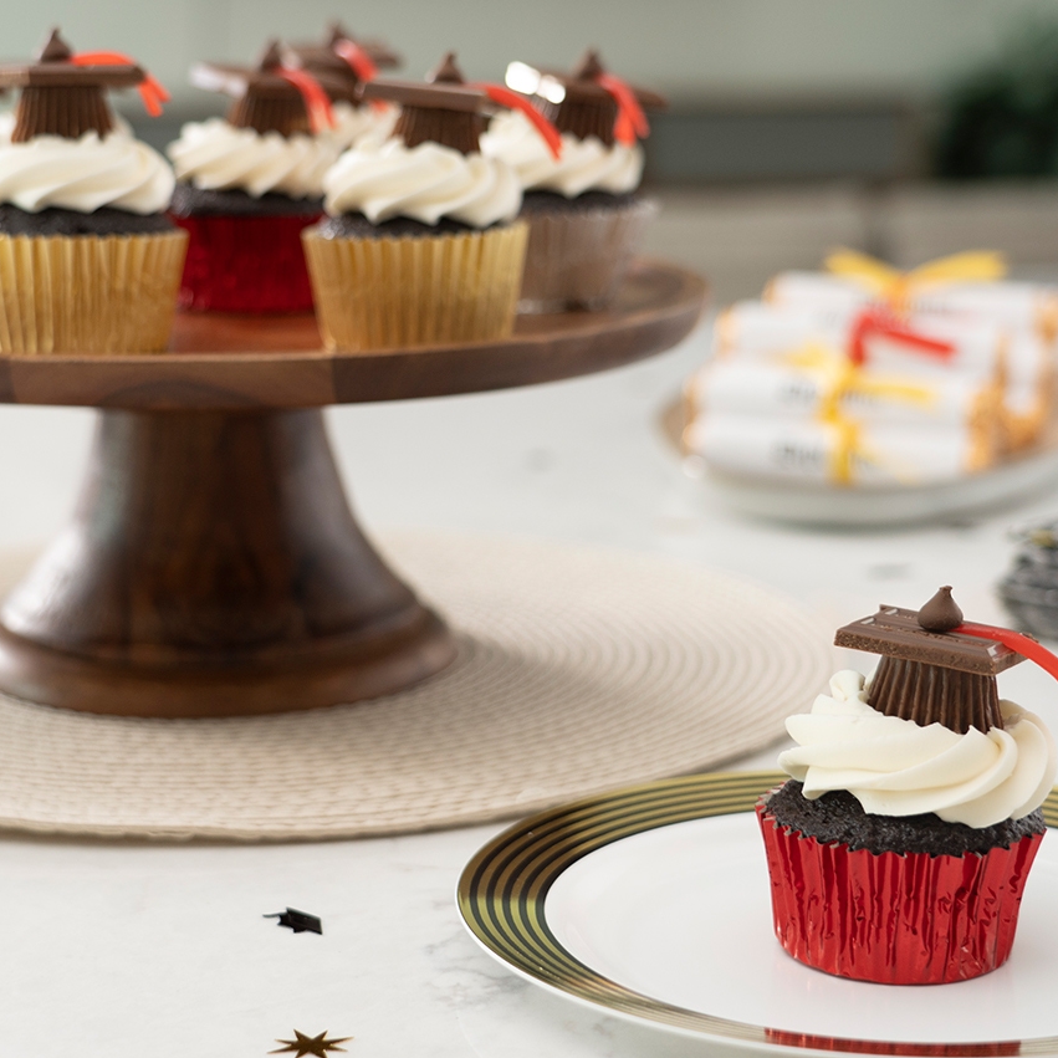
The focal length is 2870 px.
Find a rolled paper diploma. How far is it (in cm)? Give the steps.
Location: (836, 449)
Endpoints: (684, 440), (990, 460)
Span in the image = √((990 − 684)² + (460 − 440)²) = 307 px
Physical span ≈ 11.6 cm
Distance = focal length × physical span / span in the image = 2870 × 11.6 / 307 = 108.4 cm
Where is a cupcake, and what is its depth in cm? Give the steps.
Location: (913, 803)
Endpoints: (857, 979), (969, 624)
Span in the image = √((969 − 857)² + (979 − 624)²) = 372 px
Physical span ≈ 8.4 cm
Distance = focal length × physical span / span in the image = 2870 × 8.4 / 372 = 64.8 cm
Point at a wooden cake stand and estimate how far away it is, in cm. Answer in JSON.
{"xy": [203, 492], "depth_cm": 87.1}
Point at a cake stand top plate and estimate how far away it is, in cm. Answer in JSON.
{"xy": [193, 357], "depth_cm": 75.5}
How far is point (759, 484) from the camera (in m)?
1.110
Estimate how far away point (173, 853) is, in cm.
76.0
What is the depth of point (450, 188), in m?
0.798
